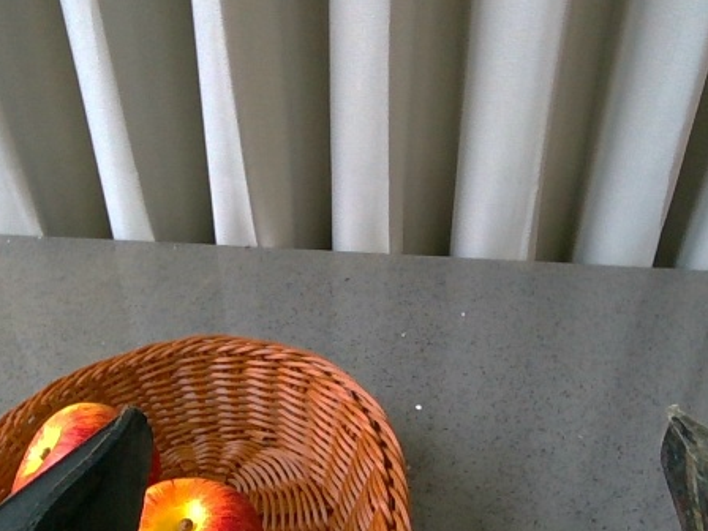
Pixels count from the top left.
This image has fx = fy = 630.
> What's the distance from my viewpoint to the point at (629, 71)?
Roughly 0.583 metres.
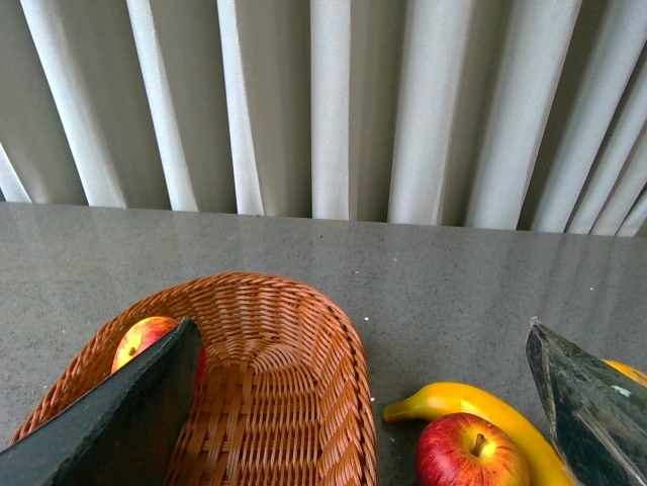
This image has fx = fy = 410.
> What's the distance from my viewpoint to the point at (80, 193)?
Roughly 0.763 metres.
